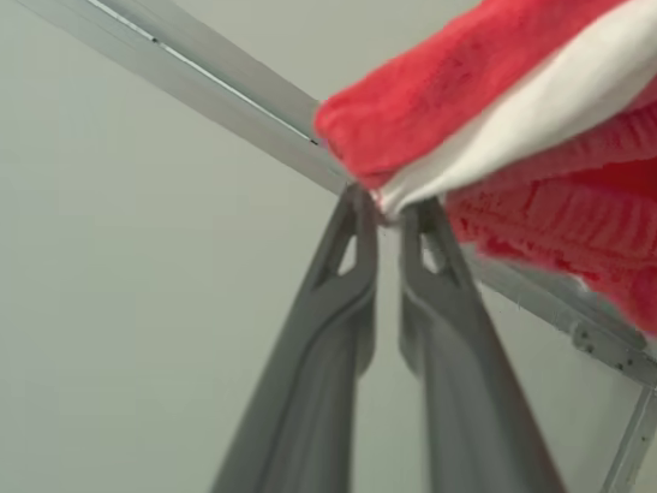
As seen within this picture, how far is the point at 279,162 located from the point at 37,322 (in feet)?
0.857

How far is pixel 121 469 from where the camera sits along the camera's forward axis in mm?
597

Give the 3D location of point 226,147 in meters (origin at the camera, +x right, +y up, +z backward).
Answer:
(-0.099, 0.098, -0.575)

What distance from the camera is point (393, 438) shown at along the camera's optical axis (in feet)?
2.246

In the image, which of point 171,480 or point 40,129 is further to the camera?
point 171,480

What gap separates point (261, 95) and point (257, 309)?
0.217 meters

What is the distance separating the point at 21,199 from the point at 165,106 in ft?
0.485

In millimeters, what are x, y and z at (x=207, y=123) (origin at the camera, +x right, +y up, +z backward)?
(-117, 120, -565)

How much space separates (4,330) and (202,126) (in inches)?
9.74

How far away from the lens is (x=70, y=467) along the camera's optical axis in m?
0.579

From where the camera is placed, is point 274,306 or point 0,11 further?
point 274,306

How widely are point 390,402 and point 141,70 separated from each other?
1.373 ft

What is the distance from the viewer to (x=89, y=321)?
56.1 centimetres

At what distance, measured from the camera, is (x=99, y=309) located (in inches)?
22.12

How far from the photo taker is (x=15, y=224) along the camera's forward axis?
52.7 centimetres

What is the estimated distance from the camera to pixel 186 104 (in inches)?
21.95

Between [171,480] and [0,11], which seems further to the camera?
[171,480]

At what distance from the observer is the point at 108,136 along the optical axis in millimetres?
541

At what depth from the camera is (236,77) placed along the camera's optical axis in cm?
56.9

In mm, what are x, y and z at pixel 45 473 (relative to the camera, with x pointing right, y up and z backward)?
(-255, -203, -572)

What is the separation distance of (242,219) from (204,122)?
4.03 inches
